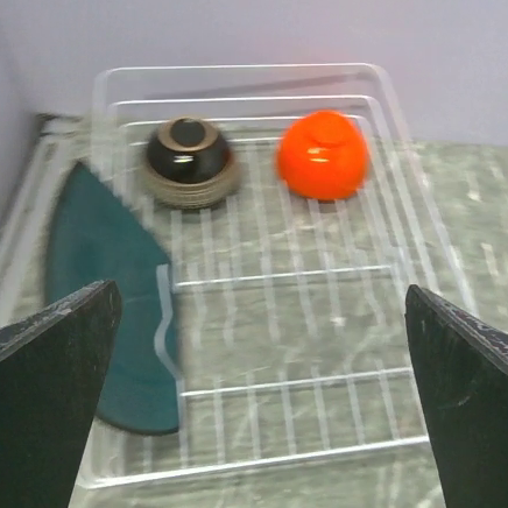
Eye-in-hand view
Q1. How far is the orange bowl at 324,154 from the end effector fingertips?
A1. about 405 mm

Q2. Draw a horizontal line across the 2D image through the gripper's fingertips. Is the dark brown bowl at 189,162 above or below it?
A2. above

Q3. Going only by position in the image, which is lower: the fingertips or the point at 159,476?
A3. the point at 159,476

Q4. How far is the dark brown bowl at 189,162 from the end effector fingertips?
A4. about 383 mm

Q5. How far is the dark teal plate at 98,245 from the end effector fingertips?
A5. about 245 mm

